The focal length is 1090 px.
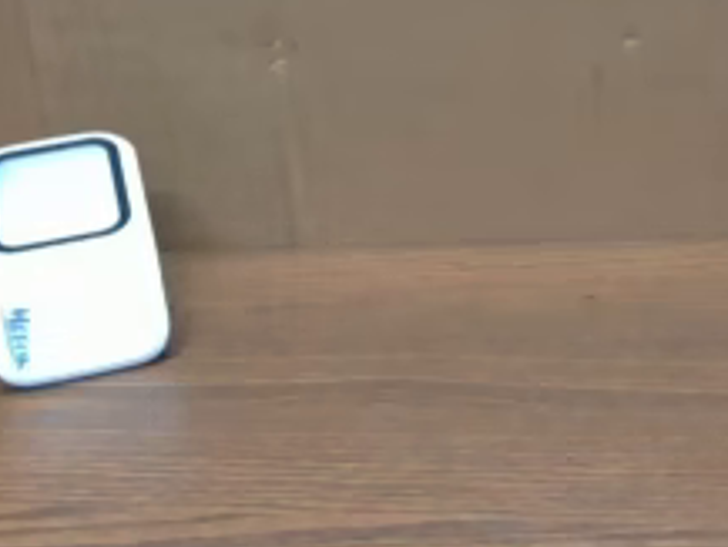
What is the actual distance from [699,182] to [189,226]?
0.302 metres

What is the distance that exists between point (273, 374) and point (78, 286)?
102mm

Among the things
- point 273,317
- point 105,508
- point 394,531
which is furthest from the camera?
point 273,317

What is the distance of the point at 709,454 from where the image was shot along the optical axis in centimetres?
43.2

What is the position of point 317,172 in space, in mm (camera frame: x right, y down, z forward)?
(-28, -59, 643)

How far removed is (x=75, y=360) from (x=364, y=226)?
201 millimetres

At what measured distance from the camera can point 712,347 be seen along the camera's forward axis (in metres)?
0.506

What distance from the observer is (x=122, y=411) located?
0.505 m

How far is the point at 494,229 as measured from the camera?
63.8cm

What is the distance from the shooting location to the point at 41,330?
1.704 ft

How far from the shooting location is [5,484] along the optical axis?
0.458 metres

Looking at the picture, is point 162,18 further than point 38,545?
Yes

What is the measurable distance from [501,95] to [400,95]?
56 mm

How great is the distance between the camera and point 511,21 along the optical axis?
1.921 feet

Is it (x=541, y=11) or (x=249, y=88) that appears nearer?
(x=541, y=11)

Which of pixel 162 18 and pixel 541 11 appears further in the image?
pixel 162 18

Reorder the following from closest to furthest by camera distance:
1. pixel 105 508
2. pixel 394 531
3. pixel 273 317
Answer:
pixel 394 531 → pixel 105 508 → pixel 273 317

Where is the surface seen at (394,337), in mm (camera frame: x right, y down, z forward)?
(15, 32, 546)

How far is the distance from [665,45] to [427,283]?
178 mm

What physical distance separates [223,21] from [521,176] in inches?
7.48

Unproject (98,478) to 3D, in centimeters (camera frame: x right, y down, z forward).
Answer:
(-11.2, 8.6, 45.7)

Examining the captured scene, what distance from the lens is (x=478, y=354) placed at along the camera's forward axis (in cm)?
52.0

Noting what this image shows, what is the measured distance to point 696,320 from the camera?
531 mm
